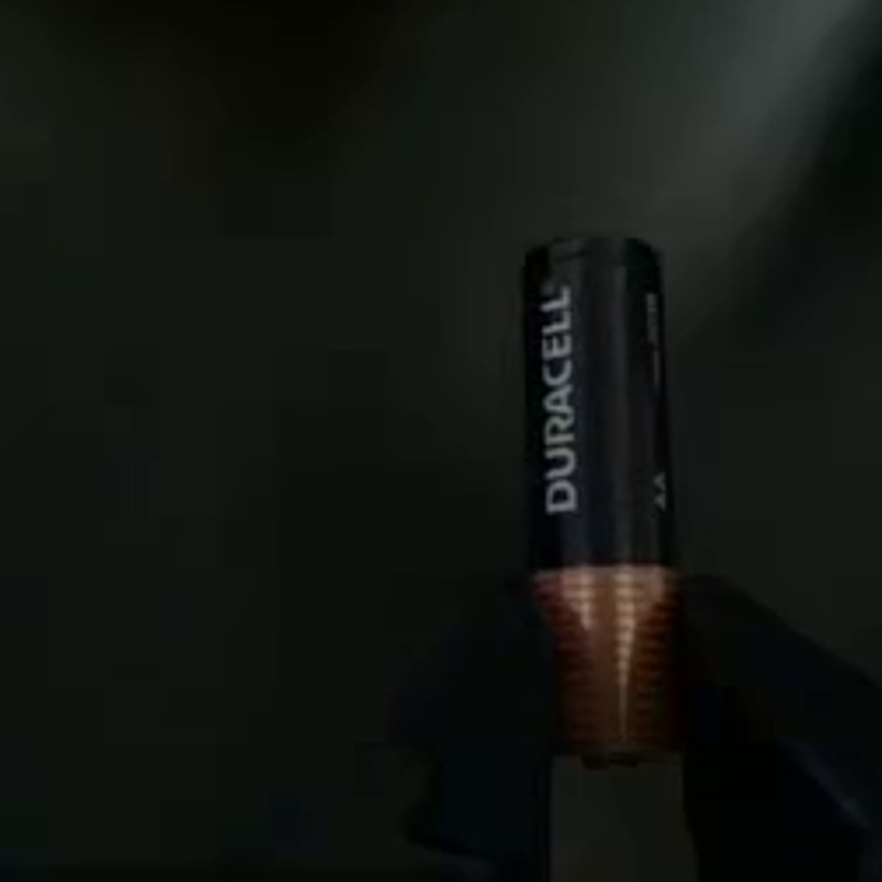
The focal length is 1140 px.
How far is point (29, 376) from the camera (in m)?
0.20
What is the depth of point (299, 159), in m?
0.25
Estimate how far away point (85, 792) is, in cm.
17.1
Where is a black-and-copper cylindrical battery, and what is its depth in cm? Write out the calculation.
Location: (603, 491)
Edge pixels: (591, 238), (612, 760)
Apparent size = √((612 − 591)² + (760 − 238)²) = 522 px
Real size ≈ 4.9 cm
Depth = focal length × real size ÷ apparent size = 1140 × 4.9 ÷ 522 = 10.7 cm
